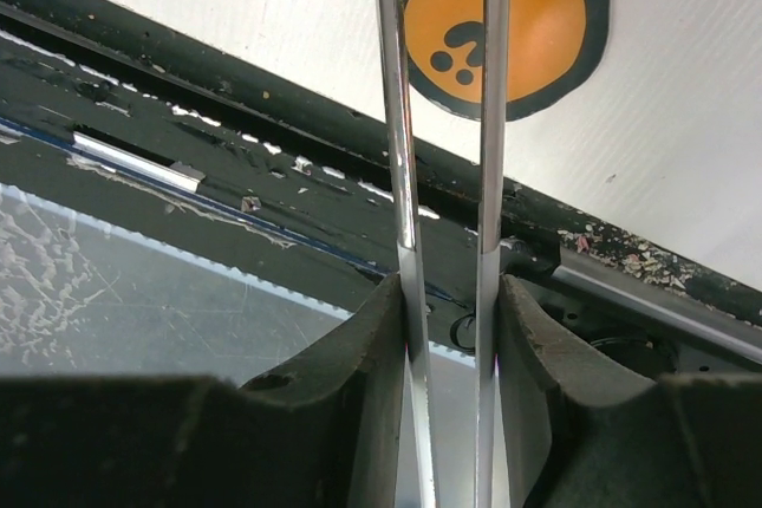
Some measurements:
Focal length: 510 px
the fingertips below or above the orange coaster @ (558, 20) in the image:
below
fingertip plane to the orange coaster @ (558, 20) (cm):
11.0
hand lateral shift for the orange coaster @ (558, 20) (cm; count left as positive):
-4.2
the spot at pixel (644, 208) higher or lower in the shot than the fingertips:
higher
